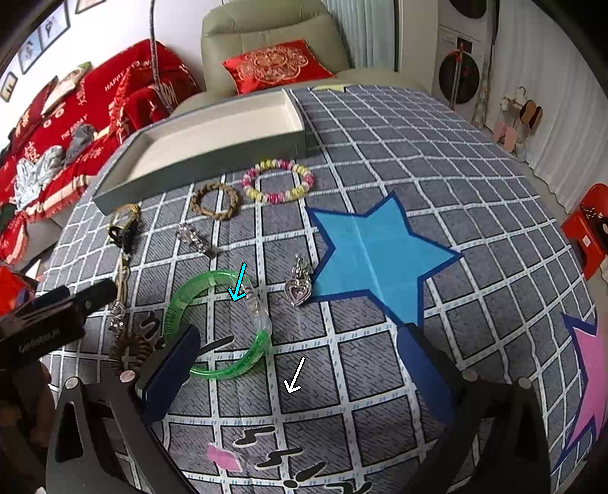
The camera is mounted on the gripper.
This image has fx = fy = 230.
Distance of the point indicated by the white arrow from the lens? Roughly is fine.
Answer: 120 mm.
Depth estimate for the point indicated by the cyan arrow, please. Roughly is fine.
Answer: 158 mm.
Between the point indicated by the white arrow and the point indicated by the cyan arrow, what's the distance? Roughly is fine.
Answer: 73 mm.
